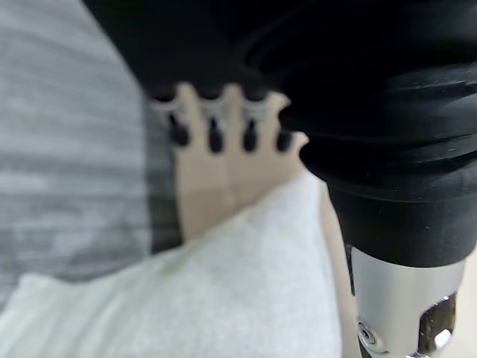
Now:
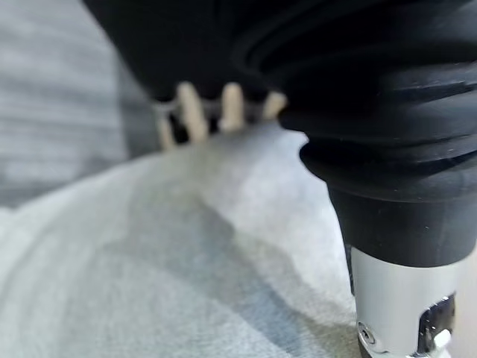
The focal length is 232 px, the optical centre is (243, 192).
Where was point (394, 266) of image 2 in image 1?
on the gripper
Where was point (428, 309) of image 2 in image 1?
on the gripper
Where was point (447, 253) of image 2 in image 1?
on the gripper
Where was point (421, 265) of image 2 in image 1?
on the gripper
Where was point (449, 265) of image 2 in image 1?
on the gripper
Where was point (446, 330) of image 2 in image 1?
on the gripper
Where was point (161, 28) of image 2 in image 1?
on the gripper
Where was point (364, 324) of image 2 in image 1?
on the gripper
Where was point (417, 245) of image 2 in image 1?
on the gripper
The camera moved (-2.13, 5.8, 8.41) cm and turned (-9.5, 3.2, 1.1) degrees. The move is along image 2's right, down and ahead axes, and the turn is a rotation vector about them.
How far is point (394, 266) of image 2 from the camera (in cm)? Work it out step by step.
Same point in image 1: it moves with the camera, so can't triangulate
Estimated depth ≈ 7.2 cm
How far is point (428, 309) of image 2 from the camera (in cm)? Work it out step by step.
Same point in image 1: it moves with the camera, so can't triangulate
Estimated depth ≈ 7.5 cm
